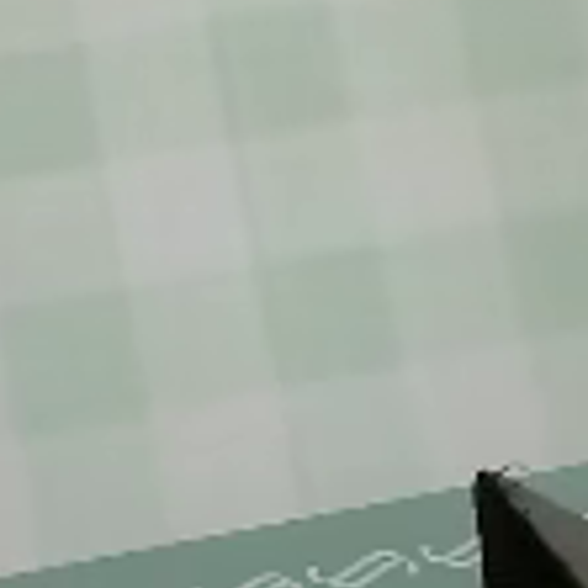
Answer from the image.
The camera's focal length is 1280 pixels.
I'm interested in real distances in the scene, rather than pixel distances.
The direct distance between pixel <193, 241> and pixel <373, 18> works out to 3.6 inches.
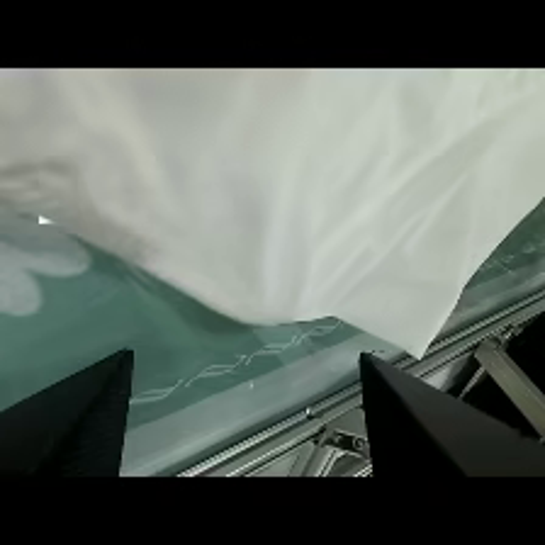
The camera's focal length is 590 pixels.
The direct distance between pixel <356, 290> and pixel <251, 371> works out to 2.7 inches.
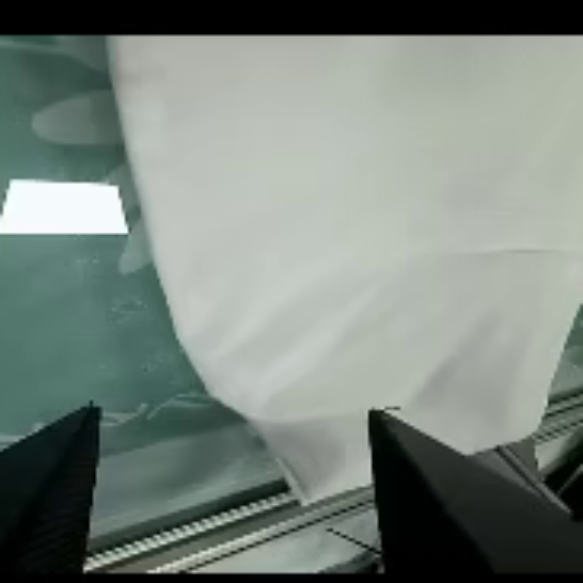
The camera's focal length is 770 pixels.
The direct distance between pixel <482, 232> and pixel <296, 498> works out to 6.0 inches.
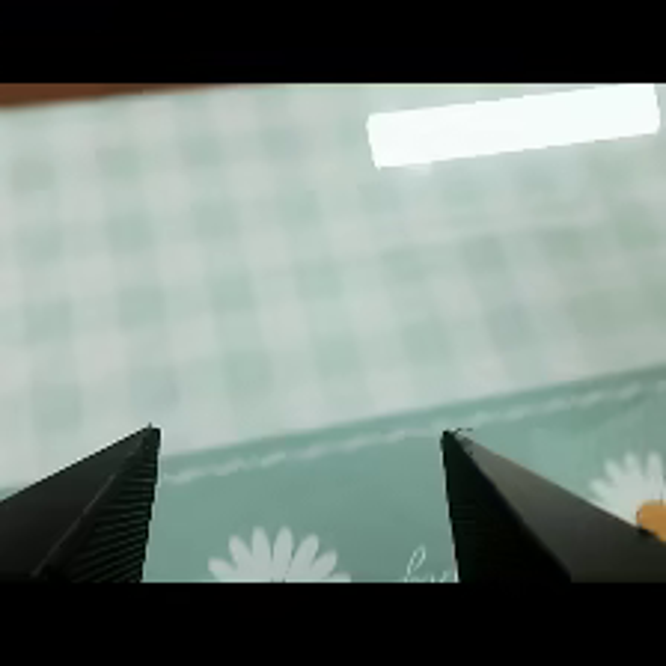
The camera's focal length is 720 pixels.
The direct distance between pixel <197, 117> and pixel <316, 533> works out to 15.9 inches.
